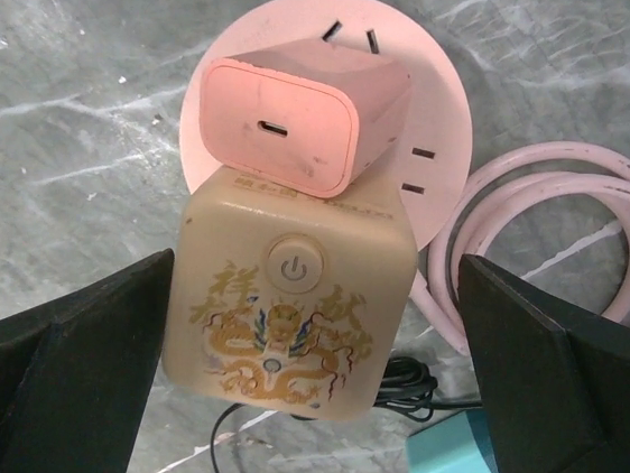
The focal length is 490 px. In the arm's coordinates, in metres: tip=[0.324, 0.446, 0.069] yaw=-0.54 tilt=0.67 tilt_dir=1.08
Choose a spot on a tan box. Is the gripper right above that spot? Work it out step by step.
Tan box: at (289, 323)
Spot straight below the gripper: (317, 263)
Gap right in the picture ≈ -0.004 m
Gap up in the picture ≈ -0.003 m
Picture right, in the arm's axes = (cos(yaw), sin(yaw)) = (cos(-0.54), sin(-0.54)) = (0.858, -0.514)
Picture up, in the arm's axes = (-sin(yaw), cos(yaw)) = (0.514, 0.858)
Move = gap right × picture right + gap up × picture up = -0.004 × (0.858, -0.514) + (-0.003) × (0.514, 0.858) = (-0.005, -0.001) m
New position = tip + move = (0.324, 0.446) + (-0.005, -0.001) = (0.319, 0.445) m
Distance to move = √((-0.005)² + (-0.001)²) = 0.005 m
Lined up (within 0.02 m)? 0.005 < 0.02, so yes
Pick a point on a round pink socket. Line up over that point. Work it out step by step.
Round pink socket: at (437, 104)
Spot straight below the gripper: (317, 263)
Gap right in the picture ≈ 0.039 m
Gap up in the picture ≈ 0.048 m
Picture right, in the arm's axes = (cos(yaw), sin(yaw)) = (cos(-0.54), sin(-0.54)) = (0.858, -0.514)
Picture up, in the arm's axes = (-sin(yaw), cos(yaw)) = (0.514, 0.858)
Move = gap right × picture right + gap up × picture up = 0.039 × (0.858, -0.514) + 0.048 × (0.514, 0.858) = (0.058, 0.021) m
New position = tip + move = (0.324, 0.446) + (0.058, 0.021) = (0.382, 0.467) m
Distance to move = √(0.058² + 0.021²) = 0.062 m
Lined up already (within 0.02 m)? 0.062 ≥ 0.02, so no
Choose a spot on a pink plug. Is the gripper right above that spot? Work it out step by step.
Pink plug: at (300, 127)
Spot straight below the gripper: (317, 263)
Gap right in the picture ≈ 0.000 m
Gap up in the picture ≈ 0.043 m
Picture right, in the arm's axes = (cos(yaw), sin(yaw)) = (cos(-0.54), sin(-0.54)) = (0.858, -0.514)
Picture up, in the arm's axes = (-sin(yaw), cos(yaw)) = (0.514, 0.858)
Move = gap right × picture right + gap up × picture up = 0.000 × (0.858, -0.514) + 0.043 × (0.514, 0.858) = (0.022, 0.037) m
New position = tip + move = (0.324, 0.446) + (0.022, 0.037) = (0.346, 0.483) m
Distance to move = √(0.022² + 0.037²) = 0.043 m
Lined up (within 0.02 m)? 0.043 ≥ 0.02, so no
